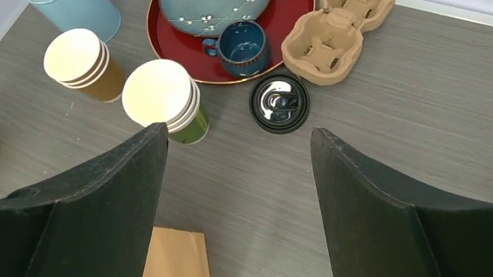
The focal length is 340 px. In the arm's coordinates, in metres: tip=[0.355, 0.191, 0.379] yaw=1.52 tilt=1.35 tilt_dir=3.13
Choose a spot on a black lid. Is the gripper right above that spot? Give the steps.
Black lid: at (278, 101)
Where the gripper would land: (285, 225)
Error right in the picture ~ 0.002 m
Error up in the picture ~ 0.164 m
Picture right, in the arm's axes = (cos(yaw), sin(yaw)) = (cos(1.52), sin(1.52)) = (0.051, 0.999)
Picture up, in the arm's axes = (-sin(yaw), cos(yaw)) = (-0.999, 0.051)
Move = error right * picture right + error up * picture up = 0.002 * (0.051, 0.999) + 0.164 * (-0.999, 0.051) = (-0.164, 0.010) m
Target = tip + move = (0.355, 0.191) + (-0.164, 0.010) = (0.191, 0.201) m
Length of the move = sqrt((-0.164)**2 + 0.010**2) = 0.164 m
Lined up (within 0.02 m)? 0.164 >= 0.02, so no
